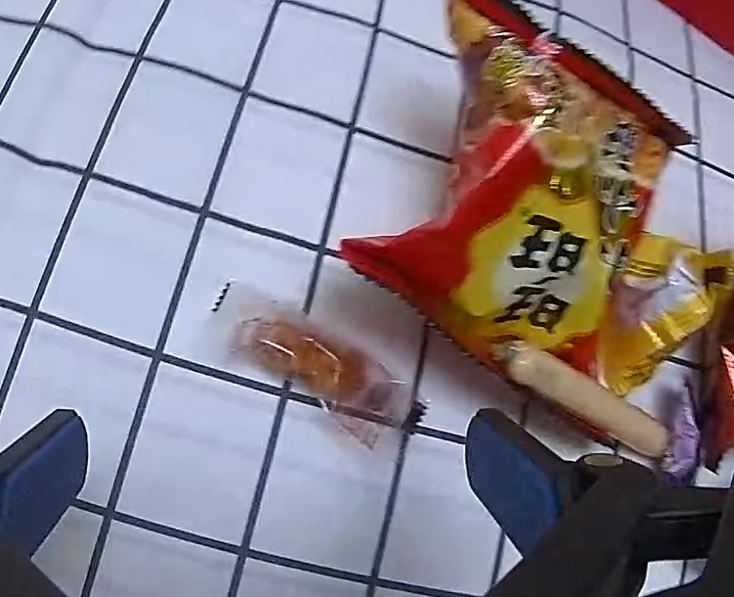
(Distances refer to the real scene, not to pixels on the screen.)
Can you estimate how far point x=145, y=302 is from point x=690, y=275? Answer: 169 millimetres
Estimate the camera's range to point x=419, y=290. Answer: 198 millimetres
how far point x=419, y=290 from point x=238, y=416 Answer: 62 millimetres
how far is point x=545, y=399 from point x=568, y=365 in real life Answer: 13 millimetres
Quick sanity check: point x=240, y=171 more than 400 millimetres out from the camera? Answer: no
